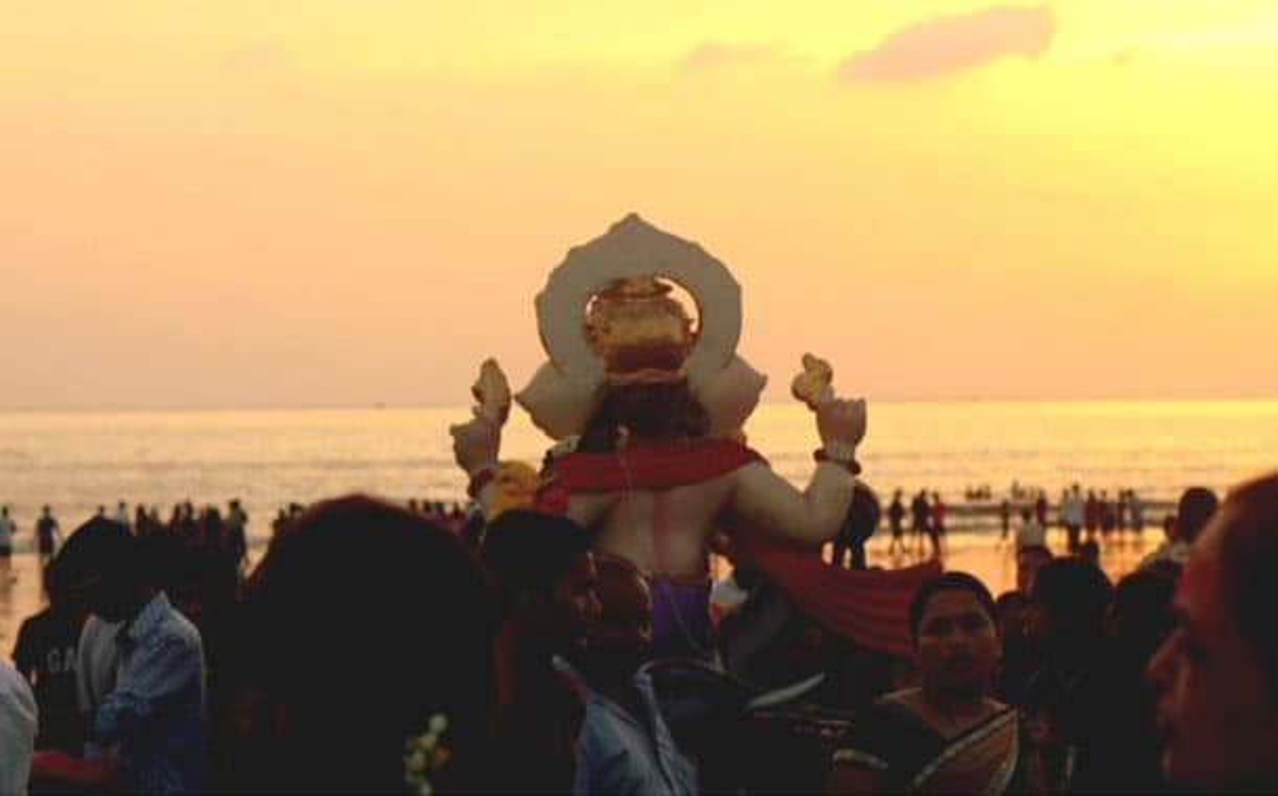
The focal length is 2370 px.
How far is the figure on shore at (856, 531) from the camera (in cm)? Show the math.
Edge pixels: (865, 483), (841, 567)
True size ≈ 34.4 cm
Apparent size = √((865 − 841)² + (567 − 483)²) = 87 px
Distance from the camera = focal length × true size / apparent size = 2370 × 34.4 / 87 = 937.1 cm
